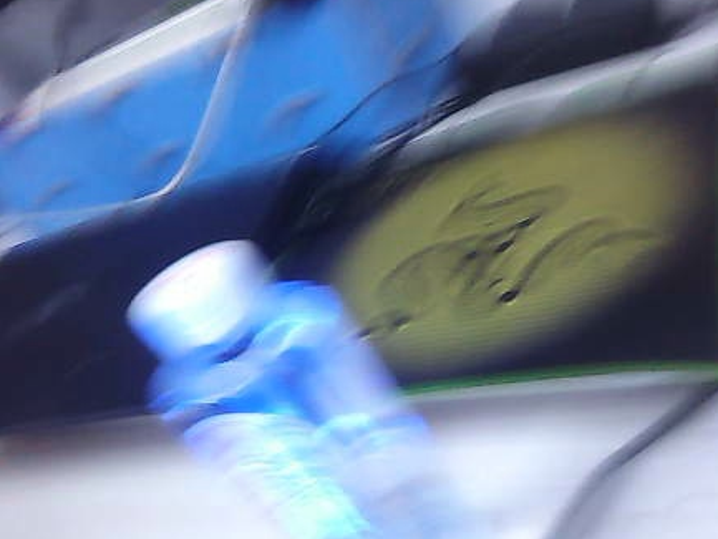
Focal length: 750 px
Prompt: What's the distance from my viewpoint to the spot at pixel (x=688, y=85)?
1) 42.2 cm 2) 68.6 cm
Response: 1

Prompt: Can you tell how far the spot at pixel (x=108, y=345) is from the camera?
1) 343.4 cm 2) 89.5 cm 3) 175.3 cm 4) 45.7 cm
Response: 4

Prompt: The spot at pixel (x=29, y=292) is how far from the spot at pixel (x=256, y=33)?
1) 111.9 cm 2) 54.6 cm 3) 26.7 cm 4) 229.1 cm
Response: 3

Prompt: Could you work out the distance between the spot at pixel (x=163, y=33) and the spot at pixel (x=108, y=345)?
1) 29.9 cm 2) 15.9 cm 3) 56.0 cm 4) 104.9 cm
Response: 1

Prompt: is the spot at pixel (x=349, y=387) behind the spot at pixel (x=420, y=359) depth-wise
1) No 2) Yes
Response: 1

